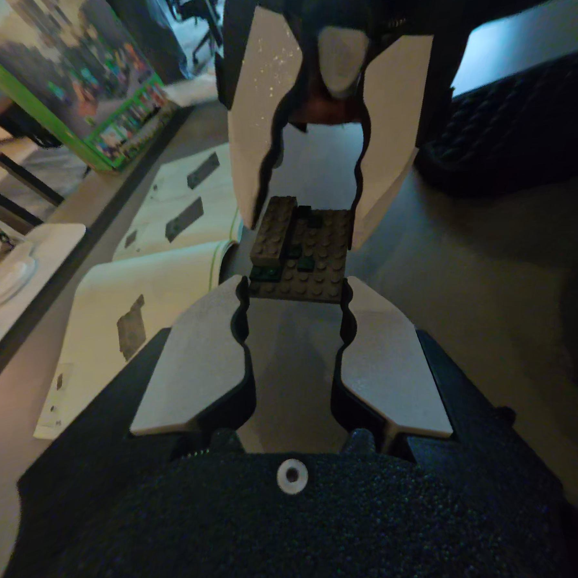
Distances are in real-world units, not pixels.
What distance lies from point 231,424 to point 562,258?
0.733 ft

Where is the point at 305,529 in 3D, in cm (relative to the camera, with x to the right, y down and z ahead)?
(0.3, 3.9, 4.1)

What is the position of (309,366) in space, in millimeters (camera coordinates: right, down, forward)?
(16, 57, 186)

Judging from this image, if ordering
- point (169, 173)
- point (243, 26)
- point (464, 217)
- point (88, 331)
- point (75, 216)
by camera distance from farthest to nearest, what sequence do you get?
point (75, 216), point (169, 173), point (88, 331), point (464, 217), point (243, 26)

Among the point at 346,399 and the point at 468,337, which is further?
the point at 468,337

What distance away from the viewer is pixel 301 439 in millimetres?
164

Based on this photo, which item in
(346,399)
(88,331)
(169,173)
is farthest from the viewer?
(169,173)

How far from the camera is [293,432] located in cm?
16.8

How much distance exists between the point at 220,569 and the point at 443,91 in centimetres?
16.5

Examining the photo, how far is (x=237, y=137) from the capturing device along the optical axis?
0.132m

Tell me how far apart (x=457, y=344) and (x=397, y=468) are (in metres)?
0.142

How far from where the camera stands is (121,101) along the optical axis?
18.36 inches

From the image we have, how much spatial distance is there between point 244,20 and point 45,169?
13.690 ft

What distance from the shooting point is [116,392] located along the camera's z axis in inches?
2.71

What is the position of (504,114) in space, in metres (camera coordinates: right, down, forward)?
(0.182, -0.146, 0.218)

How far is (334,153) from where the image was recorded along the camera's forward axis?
303mm

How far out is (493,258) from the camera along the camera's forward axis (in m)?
0.181

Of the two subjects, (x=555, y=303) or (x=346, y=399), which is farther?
(x=555, y=303)

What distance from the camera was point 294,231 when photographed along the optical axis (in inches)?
6.03

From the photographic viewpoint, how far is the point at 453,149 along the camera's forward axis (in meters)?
0.220

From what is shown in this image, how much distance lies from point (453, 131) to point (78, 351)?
40.7 cm

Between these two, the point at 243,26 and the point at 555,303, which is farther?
the point at 555,303

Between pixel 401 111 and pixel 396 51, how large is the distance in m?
0.022
